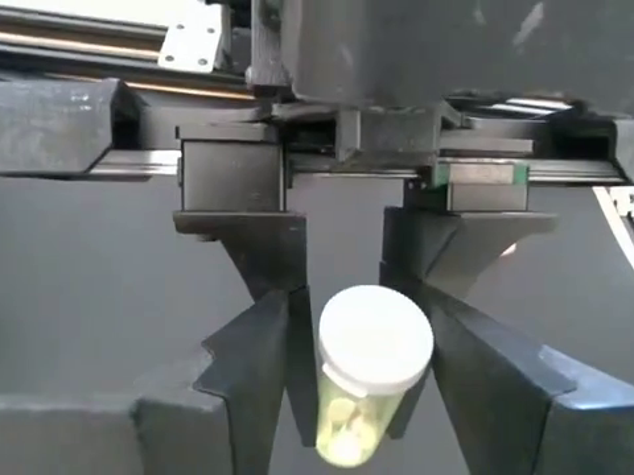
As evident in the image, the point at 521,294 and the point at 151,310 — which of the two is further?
the point at 521,294

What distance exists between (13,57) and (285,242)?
416mm

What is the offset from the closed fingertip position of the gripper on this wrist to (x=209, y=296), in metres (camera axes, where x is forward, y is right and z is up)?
(0.184, -0.084, -0.020)

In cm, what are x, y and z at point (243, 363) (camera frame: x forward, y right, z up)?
(6.9, -1.2, -2.0)

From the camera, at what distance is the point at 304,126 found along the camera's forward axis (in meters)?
0.10

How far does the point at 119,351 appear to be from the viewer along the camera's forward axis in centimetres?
26.4

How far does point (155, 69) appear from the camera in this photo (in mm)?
391

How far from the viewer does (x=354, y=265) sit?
325 mm

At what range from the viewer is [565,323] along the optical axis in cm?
32.1

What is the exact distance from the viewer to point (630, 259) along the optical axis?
0.37 m

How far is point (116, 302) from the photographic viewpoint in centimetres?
28.1

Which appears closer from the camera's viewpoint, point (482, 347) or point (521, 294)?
point (482, 347)

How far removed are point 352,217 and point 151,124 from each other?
25.6cm

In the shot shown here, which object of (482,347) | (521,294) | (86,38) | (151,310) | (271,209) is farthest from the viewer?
(86,38)

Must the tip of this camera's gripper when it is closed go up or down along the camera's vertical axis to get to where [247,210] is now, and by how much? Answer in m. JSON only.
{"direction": "up", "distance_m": 0.026}

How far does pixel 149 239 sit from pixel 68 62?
206 millimetres

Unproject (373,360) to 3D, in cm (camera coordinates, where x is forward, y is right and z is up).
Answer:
(9.6, 1.3, -2.8)

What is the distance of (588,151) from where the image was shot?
0.12m

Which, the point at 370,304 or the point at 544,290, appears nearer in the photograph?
the point at 370,304

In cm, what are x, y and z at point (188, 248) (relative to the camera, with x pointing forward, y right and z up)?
(31.2, -9.4, -0.8)

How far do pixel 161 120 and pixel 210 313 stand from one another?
7.92 inches

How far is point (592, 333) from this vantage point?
320 mm

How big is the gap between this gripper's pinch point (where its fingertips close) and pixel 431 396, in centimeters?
19.8

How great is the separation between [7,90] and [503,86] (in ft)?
0.30

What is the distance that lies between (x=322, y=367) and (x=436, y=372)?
26 mm

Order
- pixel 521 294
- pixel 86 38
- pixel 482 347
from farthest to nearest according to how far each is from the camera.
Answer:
pixel 86 38, pixel 521 294, pixel 482 347

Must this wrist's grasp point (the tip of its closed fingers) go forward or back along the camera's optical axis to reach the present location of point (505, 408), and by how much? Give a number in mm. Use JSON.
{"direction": "back", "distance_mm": 41}
